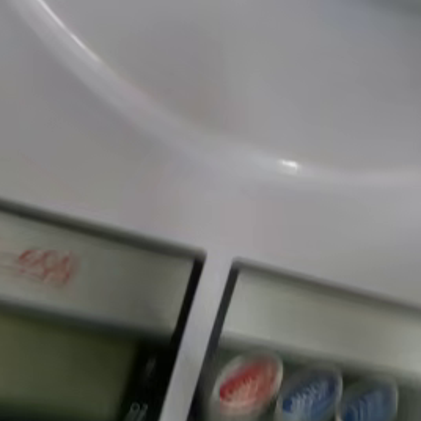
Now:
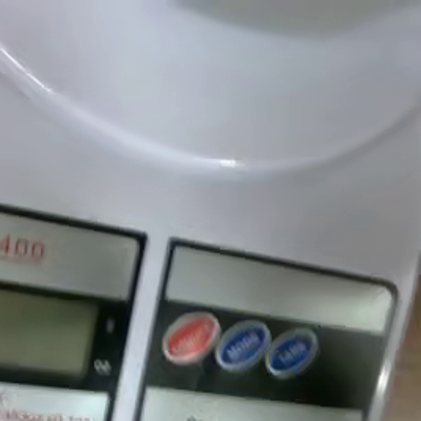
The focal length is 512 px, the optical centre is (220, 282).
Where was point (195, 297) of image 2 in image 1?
[258, 333]
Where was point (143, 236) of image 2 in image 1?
[201, 255]
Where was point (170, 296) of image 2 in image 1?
[227, 329]
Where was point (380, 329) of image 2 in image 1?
out of view
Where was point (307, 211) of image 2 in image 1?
[401, 235]
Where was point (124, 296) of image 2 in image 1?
[171, 328]
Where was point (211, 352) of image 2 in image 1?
[271, 400]
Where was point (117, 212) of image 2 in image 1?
[169, 224]
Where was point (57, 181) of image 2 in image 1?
[97, 180]
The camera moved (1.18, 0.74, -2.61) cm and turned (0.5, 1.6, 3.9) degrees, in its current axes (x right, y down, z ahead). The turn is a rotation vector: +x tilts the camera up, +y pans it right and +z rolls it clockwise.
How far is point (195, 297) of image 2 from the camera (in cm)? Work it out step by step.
In image 1: (258, 333)
Lens distortion: small
Without the rotation = (258, 333) rotated by (-0.5, -1.6, -3.9) degrees = (247, 335)
Shift in x = 247 - 195 = 52 px
Pixels from centre = 247 - 220 = 27 px
Depth = (focal length · move right - pixels from centre · move ahead) / shift = (512 · 1.18 - 27 · (-2.61)) / 52 = (604.16 - (-70.47)) / 52 = 674.63 / 52 = 13.0 cm
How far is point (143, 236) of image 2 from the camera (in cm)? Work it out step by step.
In image 1: (201, 255)
Lens distortion: small
Without the rotation = (201, 255) rotated by (-0.5, -1.6, -3.9) degrees = (185, 261)
Shift in x = 185 - 143 = 42 px
Pixels from centre = 185 - 220 = -35 px
Depth = (focal length · move right - pixels from centre · move ahead) / shift = (512 · 1.18 - (-35) · (-2.61)) / 42 = (604.16 - 91.35) / 42 = 512.81 / 42 = 12.2 cm
